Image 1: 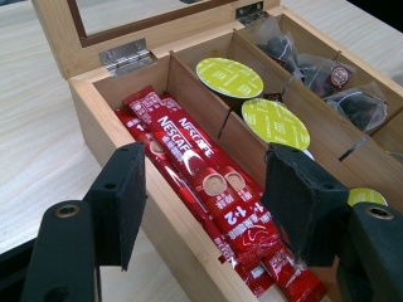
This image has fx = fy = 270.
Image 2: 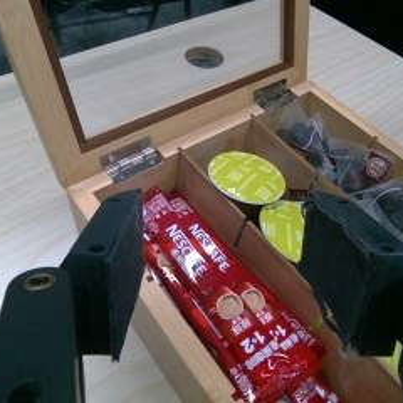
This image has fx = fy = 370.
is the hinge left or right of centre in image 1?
left
